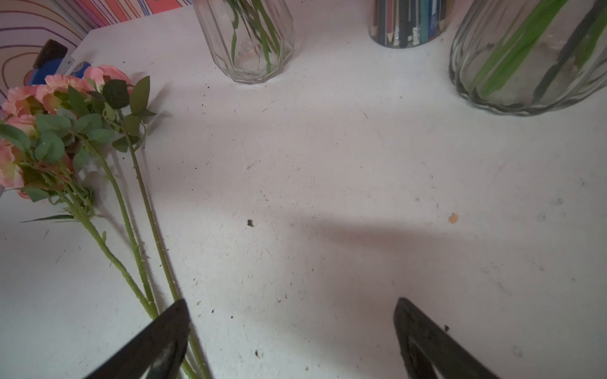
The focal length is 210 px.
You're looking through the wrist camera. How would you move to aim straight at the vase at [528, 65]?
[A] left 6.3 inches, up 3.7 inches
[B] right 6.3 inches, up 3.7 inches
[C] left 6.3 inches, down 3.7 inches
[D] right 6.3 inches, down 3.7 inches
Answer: [B] right 6.3 inches, up 3.7 inches
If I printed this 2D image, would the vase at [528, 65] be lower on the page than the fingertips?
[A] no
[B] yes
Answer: [A] no
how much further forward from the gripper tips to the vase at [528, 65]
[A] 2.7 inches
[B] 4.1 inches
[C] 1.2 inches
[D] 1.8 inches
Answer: [B] 4.1 inches
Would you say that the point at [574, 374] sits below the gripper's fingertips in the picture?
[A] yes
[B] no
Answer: [A] yes
